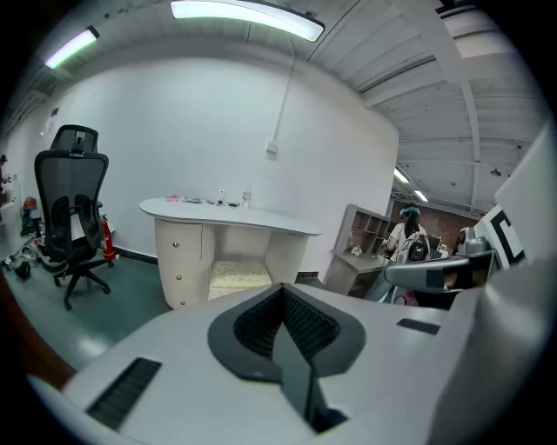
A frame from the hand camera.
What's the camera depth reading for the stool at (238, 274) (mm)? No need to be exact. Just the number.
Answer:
724
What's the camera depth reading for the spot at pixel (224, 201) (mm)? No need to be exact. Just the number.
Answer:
1062
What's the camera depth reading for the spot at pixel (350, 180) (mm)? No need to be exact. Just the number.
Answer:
1401
